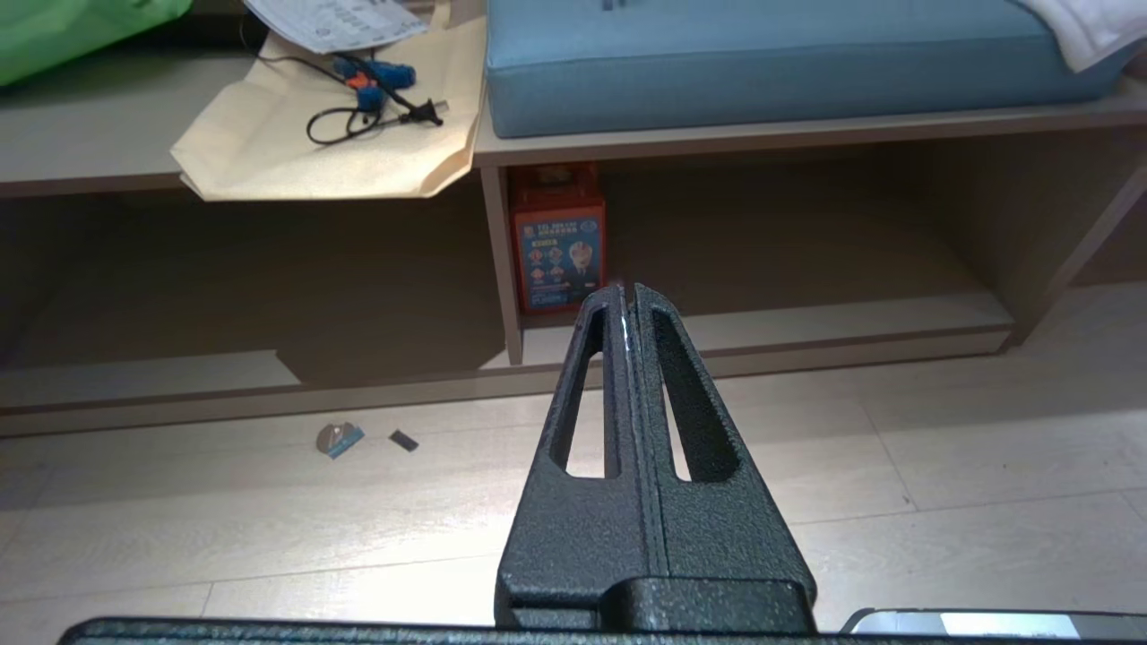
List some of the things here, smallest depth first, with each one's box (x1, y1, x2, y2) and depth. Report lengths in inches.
blue cushion: [487, 0, 1132, 137], 23.3 in
beige paper envelope: [171, 17, 486, 201], 24.7 in
black power cord: [239, 13, 444, 145], 25.8 in
small black object: [400, 99, 444, 126], 25.8 in
blue tool: [334, 56, 416, 113], 26.3 in
red box: [509, 163, 606, 314], 32.4 in

